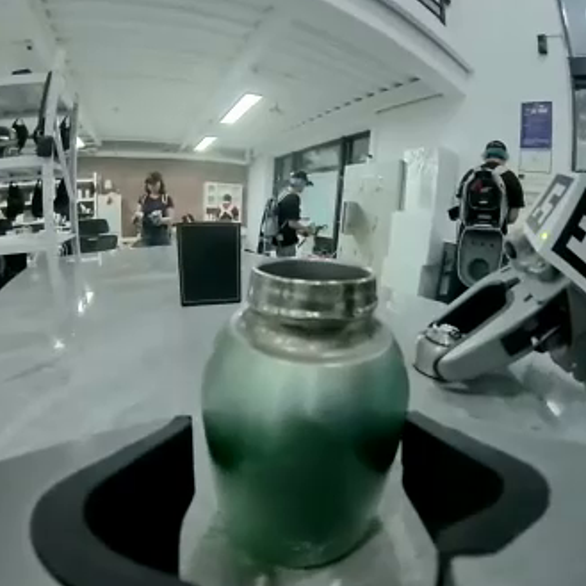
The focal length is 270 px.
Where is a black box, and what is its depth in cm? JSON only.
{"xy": [207, 244], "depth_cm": 36.0}
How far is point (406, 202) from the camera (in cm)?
274.5
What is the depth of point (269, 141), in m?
5.570
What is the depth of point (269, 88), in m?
3.158
